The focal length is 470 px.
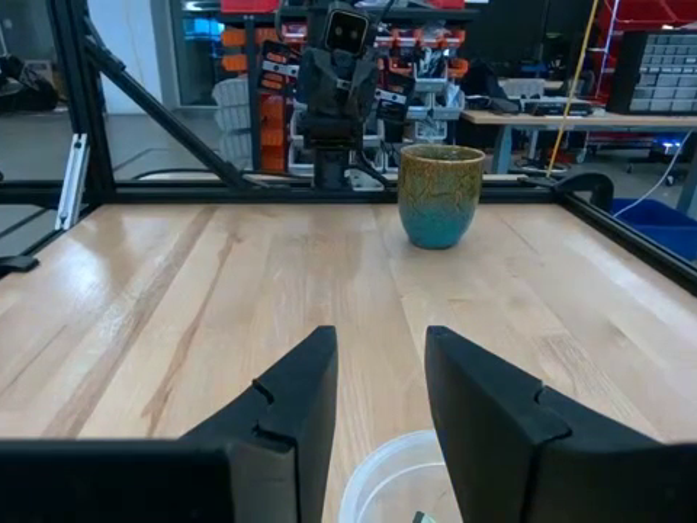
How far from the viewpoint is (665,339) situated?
41.9 centimetres

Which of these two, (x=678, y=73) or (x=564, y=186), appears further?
(x=678, y=73)

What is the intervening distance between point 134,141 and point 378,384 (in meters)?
5.089

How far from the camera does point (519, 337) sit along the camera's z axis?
41.8 cm

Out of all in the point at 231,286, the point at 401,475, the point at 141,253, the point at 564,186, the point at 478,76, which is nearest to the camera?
the point at 401,475

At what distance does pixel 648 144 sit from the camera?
17.193 ft

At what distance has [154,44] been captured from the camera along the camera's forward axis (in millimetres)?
4937

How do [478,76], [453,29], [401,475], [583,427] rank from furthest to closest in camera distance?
[478,76] > [453,29] > [401,475] > [583,427]

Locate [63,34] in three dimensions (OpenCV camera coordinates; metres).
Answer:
(-0.397, -0.316, 0.634)

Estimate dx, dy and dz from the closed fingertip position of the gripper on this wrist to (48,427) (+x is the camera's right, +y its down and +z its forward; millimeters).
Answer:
(-206, 91, 191)

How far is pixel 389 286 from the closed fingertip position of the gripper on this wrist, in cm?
38.7

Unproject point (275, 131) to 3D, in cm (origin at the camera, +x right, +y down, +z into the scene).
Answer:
(-45.6, -80.3, 288.8)

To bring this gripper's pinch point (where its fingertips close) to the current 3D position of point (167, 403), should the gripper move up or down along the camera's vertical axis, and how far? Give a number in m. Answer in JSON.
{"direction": "down", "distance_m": 0.081}

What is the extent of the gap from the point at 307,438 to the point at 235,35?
10.260 ft

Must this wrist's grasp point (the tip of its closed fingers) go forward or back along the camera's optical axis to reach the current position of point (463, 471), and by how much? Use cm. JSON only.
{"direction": "back", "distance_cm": 2.7}

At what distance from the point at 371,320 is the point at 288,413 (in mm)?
373

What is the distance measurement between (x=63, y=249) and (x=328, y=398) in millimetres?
595

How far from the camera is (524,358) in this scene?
389 millimetres

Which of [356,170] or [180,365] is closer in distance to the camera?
[180,365]

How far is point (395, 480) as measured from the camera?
0.222m

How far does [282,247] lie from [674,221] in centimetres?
340.4

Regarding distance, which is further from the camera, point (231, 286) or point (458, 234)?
point (458, 234)

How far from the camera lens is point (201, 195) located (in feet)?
2.413

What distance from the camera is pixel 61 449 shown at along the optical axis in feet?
0.111

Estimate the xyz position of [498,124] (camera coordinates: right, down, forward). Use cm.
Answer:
(79.9, -73.1, 252.6)

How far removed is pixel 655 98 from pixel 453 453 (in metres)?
3.344

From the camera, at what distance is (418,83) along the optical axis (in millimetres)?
2478
